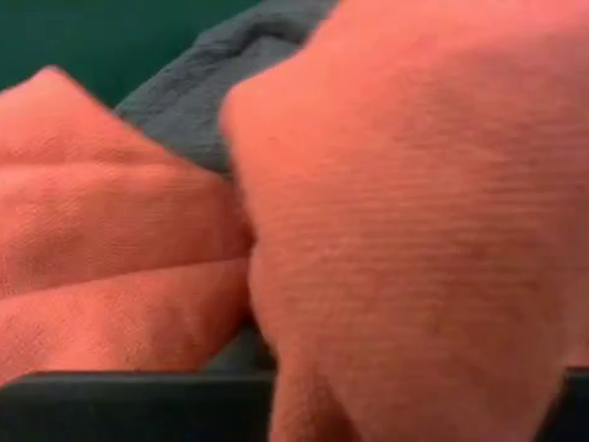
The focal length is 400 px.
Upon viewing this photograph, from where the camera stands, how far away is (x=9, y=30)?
0.16m

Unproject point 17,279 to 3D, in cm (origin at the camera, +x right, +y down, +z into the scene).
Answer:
(-6.9, 1.5, 9.4)

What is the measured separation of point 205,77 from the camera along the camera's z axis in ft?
0.50

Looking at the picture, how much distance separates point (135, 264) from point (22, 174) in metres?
0.04

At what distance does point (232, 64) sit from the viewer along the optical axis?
0.15m

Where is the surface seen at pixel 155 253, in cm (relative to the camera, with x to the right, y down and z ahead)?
(-3.6, 0.8, 10.0)

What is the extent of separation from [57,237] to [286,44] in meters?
0.11

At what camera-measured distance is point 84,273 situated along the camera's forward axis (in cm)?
9.7

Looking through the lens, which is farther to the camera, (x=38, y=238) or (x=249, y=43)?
(x=249, y=43)

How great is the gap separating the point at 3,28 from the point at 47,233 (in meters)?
0.12

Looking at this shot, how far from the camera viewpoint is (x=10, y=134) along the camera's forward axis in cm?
10.3

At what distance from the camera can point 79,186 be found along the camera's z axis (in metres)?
0.10

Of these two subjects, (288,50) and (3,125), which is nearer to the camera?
(3,125)

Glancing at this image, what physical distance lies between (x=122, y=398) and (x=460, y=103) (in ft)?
0.18

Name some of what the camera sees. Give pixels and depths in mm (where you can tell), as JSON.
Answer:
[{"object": "dark grey cloth", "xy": [212, 85], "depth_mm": 151}, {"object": "bunched cloth", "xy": [274, 283]}]

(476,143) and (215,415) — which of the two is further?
(476,143)

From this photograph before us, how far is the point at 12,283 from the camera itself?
0.307 feet

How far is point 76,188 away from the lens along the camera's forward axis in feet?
0.32
